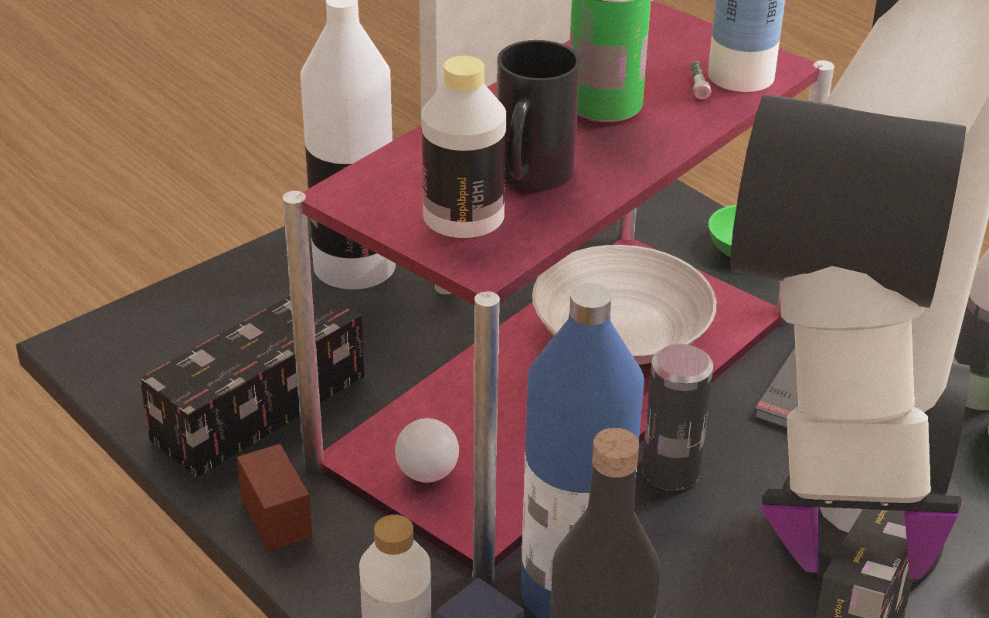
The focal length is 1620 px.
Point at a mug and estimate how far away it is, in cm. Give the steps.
Location: (538, 112)
Opposite edges: (538, 40), (538, 190)
Apparent size = 190 − 40 = 150 px
Actual size ≈ 12.0 cm
Depth = focal length × actual size ÷ apparent size = 1620 × 12.0 ÷ 150 = 129.6 cm
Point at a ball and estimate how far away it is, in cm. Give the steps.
Location: (426, 450)
Opposite edges: (395, 450), (458, 450)
Apparent size = 458 − 395 = 63 px
Actual size ≈ 5.5 cm
Depth = focal length × actual size ÷ apparent size = 1620 × 5.5 ÷ 63 = 141.4 cm
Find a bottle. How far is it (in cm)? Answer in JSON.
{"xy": [607, 543], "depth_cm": 109.6}
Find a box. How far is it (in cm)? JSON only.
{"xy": [246, 382], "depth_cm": 146.1}
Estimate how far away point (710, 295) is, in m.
1.605
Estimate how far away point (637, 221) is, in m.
1.806
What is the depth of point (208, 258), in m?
2.897
